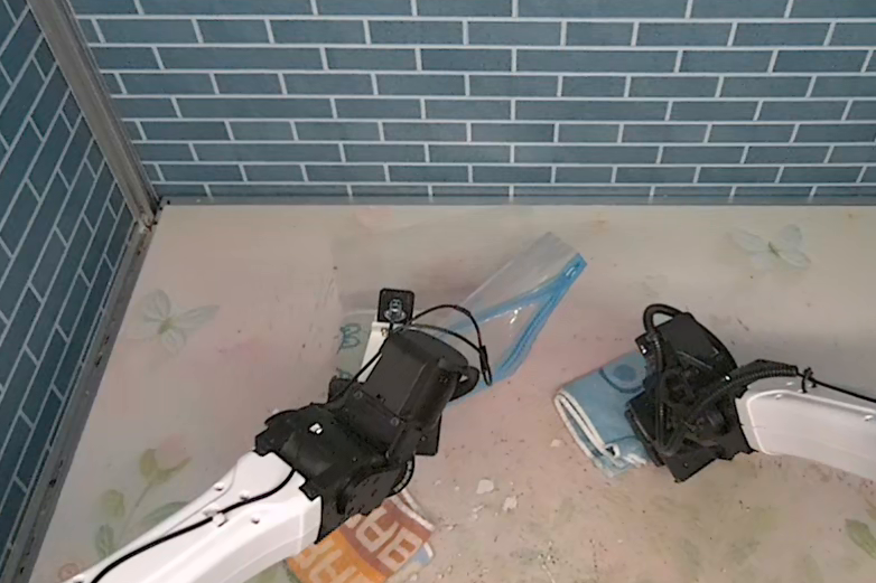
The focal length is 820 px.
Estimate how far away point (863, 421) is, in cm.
58.0
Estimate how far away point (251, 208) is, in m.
1.242
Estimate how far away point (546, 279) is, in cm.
83.3
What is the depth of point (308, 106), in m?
1.135
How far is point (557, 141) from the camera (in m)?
1.188
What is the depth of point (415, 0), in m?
1.017
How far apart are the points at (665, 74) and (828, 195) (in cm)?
36.8
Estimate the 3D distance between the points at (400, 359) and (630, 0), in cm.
60.9
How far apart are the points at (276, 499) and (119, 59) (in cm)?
78.6
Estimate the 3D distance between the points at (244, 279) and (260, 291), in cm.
4.0
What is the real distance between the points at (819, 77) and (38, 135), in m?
0.999
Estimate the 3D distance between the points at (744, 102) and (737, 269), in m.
0.232
